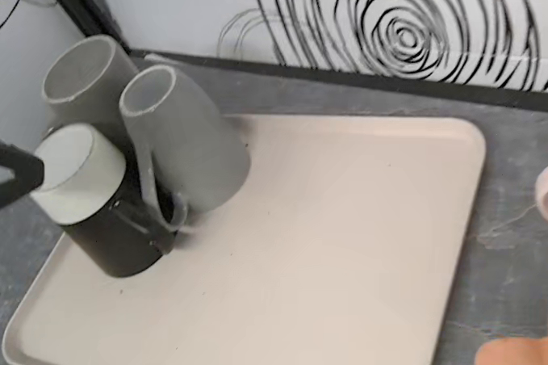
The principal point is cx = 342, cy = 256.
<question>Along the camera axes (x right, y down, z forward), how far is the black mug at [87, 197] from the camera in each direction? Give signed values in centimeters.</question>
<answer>-18.9, -4.7, 42.0</answer>
